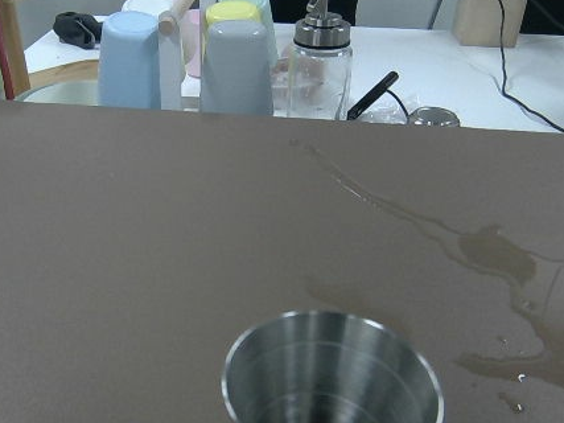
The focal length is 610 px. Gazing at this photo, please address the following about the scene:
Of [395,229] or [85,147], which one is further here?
[85,147]

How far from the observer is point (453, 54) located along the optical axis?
1.059 meters

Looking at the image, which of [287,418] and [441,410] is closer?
[441,410]

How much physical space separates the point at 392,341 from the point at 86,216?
29.4cm

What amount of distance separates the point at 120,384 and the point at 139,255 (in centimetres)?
10.0

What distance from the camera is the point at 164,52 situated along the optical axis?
0.552m

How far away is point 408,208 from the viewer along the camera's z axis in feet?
1.394

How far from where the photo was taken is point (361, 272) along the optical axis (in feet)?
1.179

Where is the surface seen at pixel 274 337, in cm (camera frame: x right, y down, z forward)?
(-0.2, 3.1, 14.9)

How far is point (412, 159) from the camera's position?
0.488m

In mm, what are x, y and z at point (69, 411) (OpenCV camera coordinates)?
(-93, 88, 261)

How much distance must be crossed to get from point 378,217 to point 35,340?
228mm

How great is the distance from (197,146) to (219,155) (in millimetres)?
24

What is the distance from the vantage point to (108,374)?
11.04 inches

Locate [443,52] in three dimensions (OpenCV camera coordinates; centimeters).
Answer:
(27.0, -26.7, 107.1)

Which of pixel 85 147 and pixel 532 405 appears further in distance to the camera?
pixel 85 147

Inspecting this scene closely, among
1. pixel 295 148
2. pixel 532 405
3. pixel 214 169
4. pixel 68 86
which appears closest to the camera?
pixel 532 405

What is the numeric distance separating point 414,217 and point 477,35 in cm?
78.3

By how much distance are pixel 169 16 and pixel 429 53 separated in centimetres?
63.5

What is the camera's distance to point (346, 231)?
1.297ft

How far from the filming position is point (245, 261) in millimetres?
363

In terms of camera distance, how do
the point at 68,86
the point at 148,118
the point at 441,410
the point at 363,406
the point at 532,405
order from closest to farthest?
the point at 441,410
the point at 363,406
the point at 532,405
the point at 148,118
the point at 68,86

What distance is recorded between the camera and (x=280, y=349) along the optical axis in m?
0.151
